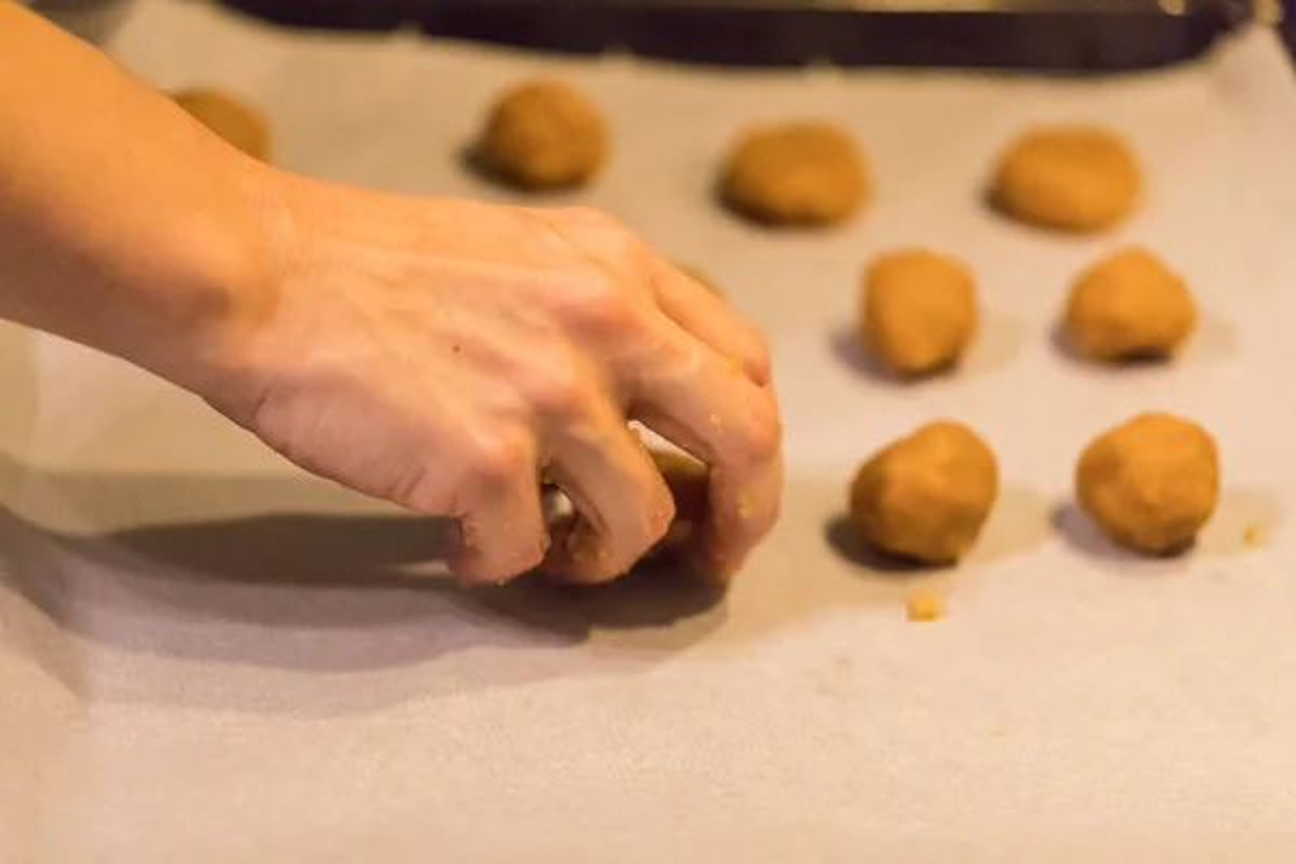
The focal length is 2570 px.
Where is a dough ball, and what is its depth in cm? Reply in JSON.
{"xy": [795, 176], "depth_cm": 67.6}
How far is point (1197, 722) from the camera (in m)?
0.528
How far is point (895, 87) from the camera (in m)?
0.746
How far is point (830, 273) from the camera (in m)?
0.667
